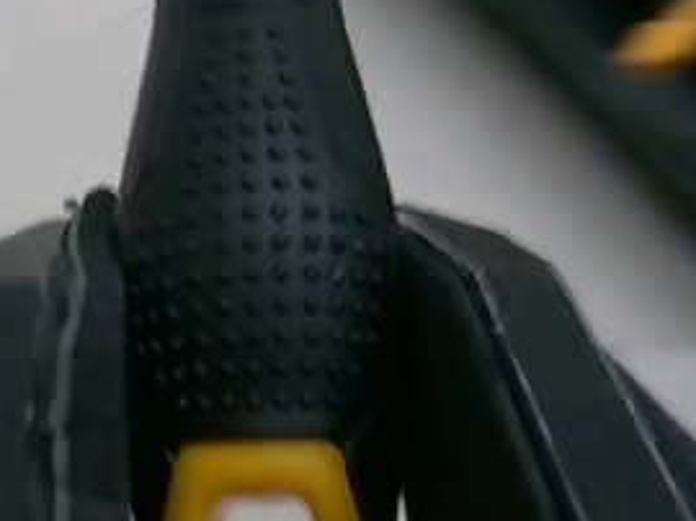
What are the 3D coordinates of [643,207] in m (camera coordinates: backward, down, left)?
(-0.249, -0.012, -0.067)

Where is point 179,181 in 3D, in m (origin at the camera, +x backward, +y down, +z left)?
(-0.084, -0.007, 0.014)

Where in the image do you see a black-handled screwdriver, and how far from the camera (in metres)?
(256,215), 0.081 metres

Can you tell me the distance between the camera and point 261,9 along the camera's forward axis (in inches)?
3.61

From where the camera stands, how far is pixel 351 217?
3.24 inches

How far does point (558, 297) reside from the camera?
0.238 feet

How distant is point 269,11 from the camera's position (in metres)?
0.09

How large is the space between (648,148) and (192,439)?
0.19 meters

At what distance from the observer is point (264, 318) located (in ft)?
0.26

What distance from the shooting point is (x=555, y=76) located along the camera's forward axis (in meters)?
0.27

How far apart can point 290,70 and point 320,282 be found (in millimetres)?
20

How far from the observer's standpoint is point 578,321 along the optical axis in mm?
71

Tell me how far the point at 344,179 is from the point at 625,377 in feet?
0.09

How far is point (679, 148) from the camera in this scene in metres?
0.24

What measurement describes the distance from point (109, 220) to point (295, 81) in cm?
2.0
